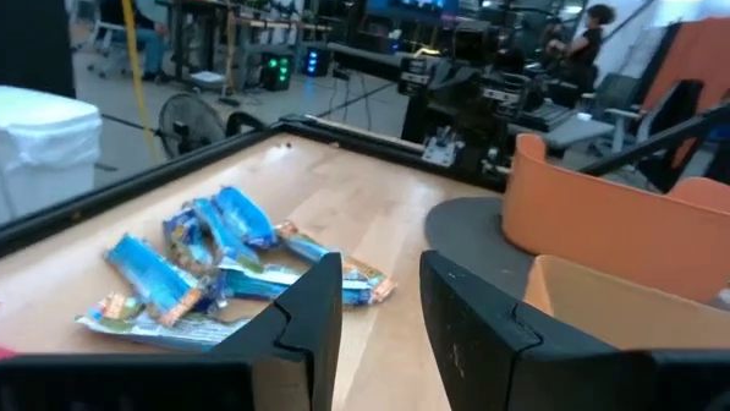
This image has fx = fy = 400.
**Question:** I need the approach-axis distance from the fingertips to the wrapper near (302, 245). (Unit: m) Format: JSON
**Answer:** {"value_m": 0.249}

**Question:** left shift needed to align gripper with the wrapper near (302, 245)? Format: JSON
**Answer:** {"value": true}

